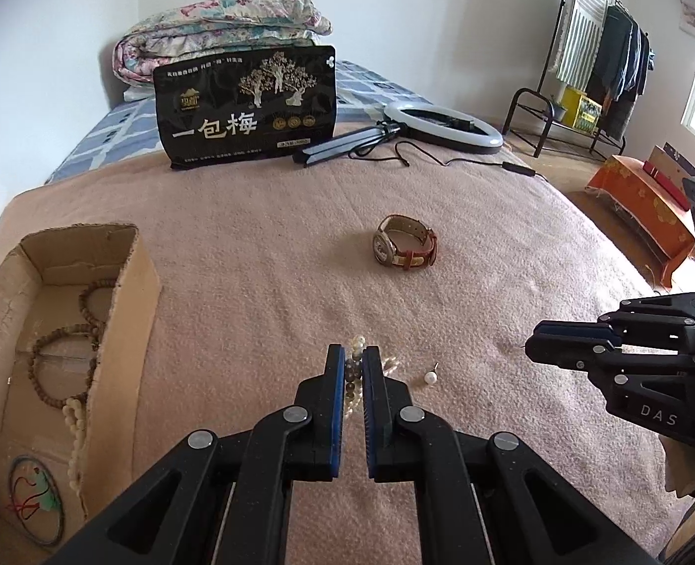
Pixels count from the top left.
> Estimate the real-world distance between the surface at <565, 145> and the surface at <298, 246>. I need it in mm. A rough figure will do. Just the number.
2649
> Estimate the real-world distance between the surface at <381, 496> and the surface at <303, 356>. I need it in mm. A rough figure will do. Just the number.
105
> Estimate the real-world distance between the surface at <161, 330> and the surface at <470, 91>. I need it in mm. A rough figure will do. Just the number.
2136
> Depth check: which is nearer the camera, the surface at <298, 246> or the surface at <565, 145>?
surface at <298, 246>
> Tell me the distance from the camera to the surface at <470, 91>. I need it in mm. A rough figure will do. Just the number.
1606
